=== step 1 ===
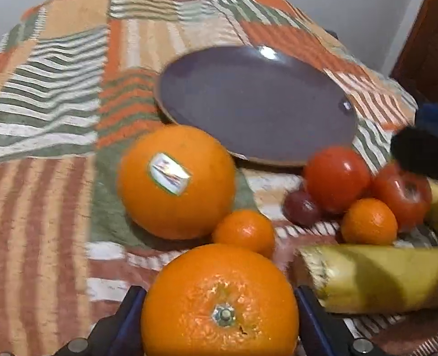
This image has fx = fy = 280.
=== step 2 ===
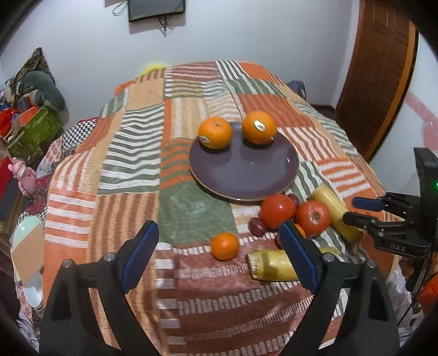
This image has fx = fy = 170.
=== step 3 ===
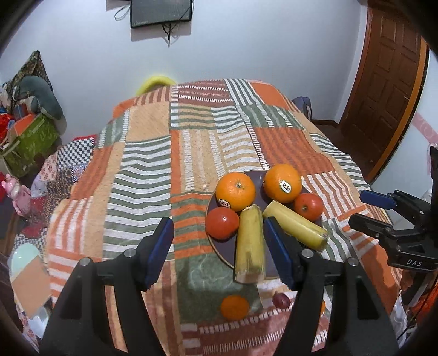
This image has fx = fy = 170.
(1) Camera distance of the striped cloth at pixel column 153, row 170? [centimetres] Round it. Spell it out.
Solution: Thirty-four centimetres.
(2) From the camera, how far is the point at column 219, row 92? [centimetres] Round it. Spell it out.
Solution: Fifty-three centimetres.
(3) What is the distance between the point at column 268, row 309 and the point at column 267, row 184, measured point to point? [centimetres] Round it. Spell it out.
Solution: Nineteen centimetres.
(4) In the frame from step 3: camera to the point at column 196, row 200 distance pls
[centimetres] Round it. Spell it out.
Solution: Twenty-eight centimetres.
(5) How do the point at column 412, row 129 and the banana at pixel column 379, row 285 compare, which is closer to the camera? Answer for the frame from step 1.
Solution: The point at column 412, row 129.
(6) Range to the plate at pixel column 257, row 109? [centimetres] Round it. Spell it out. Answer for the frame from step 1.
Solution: Twenty-six centimetres.
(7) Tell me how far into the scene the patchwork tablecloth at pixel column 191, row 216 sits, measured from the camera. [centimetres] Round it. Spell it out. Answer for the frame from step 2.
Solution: Twenty-three centimetres.
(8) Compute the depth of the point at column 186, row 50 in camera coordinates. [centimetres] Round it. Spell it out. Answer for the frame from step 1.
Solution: Thirty-six centimetres.
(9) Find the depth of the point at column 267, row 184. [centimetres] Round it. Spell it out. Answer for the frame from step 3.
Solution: Twenty-seven centimetres.
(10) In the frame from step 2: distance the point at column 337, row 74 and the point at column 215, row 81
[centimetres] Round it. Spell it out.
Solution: One hundred ninety-eight centimetres.
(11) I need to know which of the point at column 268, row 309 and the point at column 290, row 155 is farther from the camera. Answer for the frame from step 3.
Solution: The point at column 290, row 155.
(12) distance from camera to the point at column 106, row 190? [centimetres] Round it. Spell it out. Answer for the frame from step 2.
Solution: Twenty-five centimetres.
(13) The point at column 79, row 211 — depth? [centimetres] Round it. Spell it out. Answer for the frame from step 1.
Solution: Fifteen centimetres.
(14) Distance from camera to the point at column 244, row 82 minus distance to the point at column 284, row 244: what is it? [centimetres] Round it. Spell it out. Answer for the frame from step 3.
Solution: Fifty-two centimetres.
